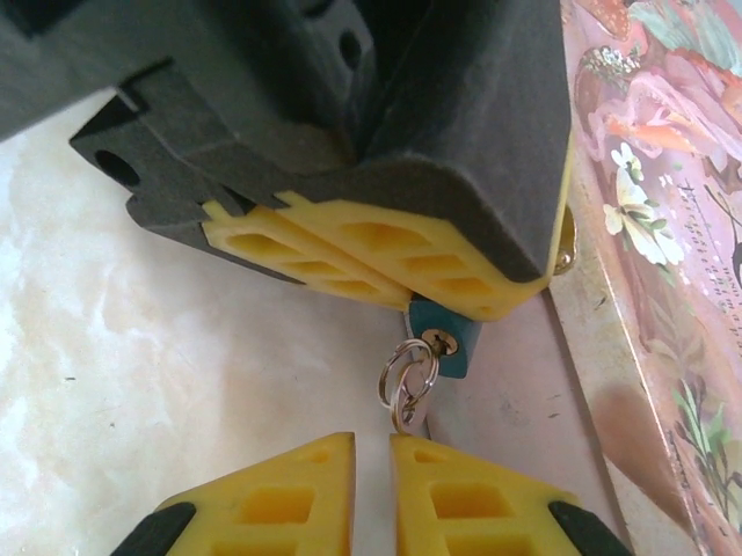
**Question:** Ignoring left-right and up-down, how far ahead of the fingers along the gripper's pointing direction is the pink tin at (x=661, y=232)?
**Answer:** roughly 4.5 cm

